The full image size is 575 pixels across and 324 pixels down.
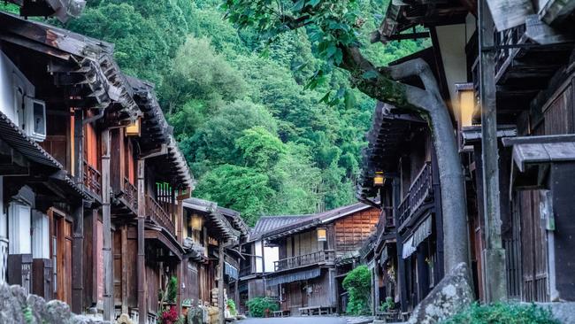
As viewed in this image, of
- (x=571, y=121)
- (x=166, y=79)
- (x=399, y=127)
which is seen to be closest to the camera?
(x=571, y=121)

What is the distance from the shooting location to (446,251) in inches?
814

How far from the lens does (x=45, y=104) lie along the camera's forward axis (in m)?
24.2

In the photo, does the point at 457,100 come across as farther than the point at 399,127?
No

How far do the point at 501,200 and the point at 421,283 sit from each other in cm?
1560

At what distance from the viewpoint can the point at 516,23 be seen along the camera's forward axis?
14648 millimetres

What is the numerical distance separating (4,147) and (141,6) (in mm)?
53308

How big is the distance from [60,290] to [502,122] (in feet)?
36.5

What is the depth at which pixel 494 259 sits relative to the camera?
14.9 metres

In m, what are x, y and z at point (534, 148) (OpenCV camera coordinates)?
(3.08, -0.17, 13.48)

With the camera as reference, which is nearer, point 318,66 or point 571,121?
point 571,121

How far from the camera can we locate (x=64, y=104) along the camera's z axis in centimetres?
2455

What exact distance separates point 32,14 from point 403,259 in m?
22.1

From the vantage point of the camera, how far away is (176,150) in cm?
3869

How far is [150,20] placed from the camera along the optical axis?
68312 millimetres

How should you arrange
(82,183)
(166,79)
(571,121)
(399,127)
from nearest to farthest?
1. (571,121)
2. (82,183)
3. (399,127)
4. (166,79)

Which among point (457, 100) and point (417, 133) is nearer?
point (457, 100)

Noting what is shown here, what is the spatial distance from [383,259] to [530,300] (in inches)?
1181

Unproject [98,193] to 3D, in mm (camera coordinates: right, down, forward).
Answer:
(-4812, 800, 27562)

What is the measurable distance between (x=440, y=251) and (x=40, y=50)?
12.3 m

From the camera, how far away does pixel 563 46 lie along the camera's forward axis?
49.7 ft

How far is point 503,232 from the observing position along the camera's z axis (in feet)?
64.7

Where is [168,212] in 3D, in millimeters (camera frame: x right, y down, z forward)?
(-5083, 2135, 46219)
